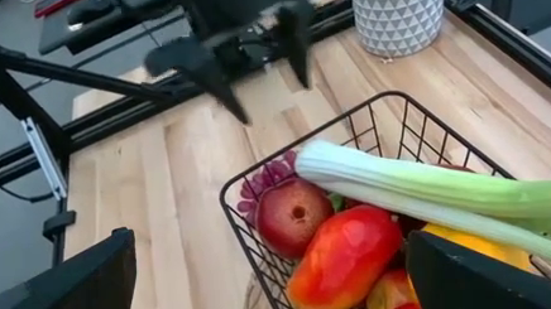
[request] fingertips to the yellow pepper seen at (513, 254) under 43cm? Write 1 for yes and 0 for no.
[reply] 1
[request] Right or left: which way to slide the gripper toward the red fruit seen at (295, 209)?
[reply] right
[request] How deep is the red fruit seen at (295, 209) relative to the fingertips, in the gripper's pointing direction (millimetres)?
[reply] 261mm
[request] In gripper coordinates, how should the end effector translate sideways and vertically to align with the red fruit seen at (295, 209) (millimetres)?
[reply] 41mm right and 114mm down
